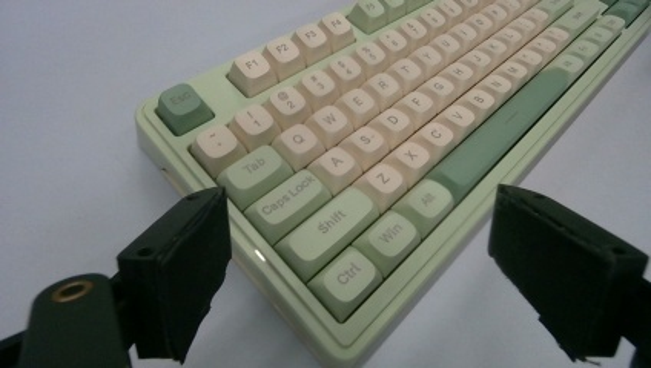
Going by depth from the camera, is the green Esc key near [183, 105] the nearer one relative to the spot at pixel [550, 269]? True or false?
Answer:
false
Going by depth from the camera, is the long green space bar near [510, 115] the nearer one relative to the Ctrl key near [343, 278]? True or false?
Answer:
false
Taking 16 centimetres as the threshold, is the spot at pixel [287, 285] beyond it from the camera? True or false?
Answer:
false
